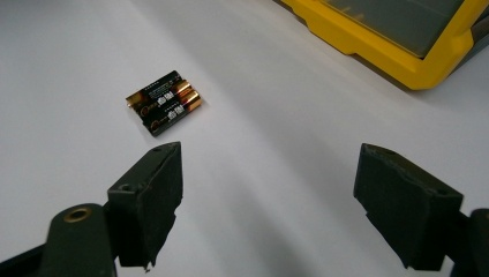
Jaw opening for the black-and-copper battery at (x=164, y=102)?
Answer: around 4.9 cm
